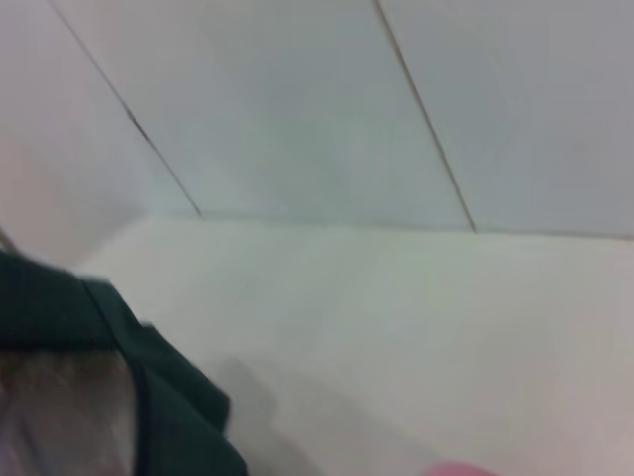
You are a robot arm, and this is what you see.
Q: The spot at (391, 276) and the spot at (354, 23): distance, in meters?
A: 0.187 m
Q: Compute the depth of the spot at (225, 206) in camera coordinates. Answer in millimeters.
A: 730 mm
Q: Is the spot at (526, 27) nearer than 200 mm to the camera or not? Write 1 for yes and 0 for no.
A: 0
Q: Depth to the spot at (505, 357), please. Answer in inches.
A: 15.6 in
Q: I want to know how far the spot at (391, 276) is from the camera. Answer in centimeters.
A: 51.4 cm
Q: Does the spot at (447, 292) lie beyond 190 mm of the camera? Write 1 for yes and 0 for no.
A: 1
